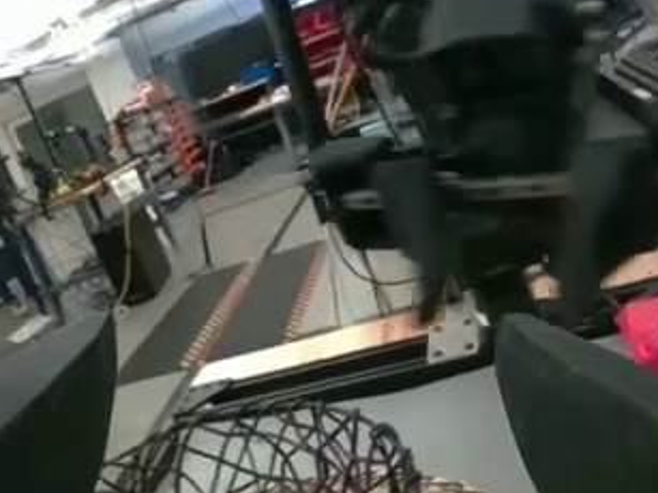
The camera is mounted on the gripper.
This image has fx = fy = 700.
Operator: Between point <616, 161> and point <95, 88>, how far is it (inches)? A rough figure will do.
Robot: ~198 inches
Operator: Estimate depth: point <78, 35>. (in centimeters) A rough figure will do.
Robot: Close to 482 centimeters.
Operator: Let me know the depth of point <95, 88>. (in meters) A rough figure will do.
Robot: The depth is 4.84 meters.
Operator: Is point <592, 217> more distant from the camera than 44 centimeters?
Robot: no
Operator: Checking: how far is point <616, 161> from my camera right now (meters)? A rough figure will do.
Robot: Estimated at 0.28 meters.
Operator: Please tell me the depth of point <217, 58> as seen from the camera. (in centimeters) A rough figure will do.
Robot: It's 496 centimeters away.
